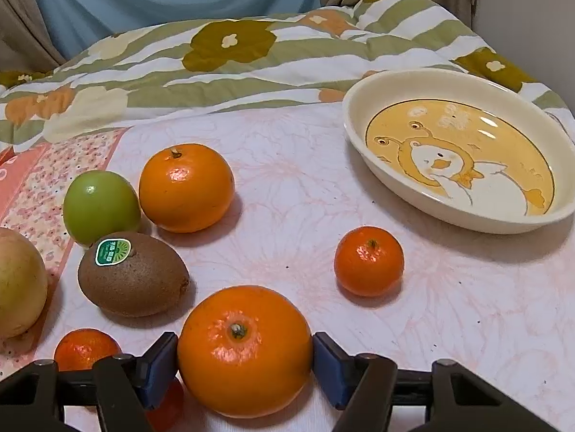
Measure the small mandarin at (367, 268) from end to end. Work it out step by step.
True size ≈ 3.6 cm
Edges: (367, 298), (369, 226)
Size in the image = √((369 - 367)² + (298 - 226)²) = 72 px
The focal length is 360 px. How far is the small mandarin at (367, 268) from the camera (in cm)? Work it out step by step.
Depth = focal length · true size / size in the image = 360 · 3.6 / 72 = 18.0 cm
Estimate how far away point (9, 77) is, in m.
1.06
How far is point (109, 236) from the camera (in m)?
0.19
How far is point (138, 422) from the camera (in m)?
0.07
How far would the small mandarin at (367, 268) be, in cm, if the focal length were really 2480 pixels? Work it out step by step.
Depth = focal length · true size / size in the image = 2480 · 3.6 / 72 = 124.0 cm
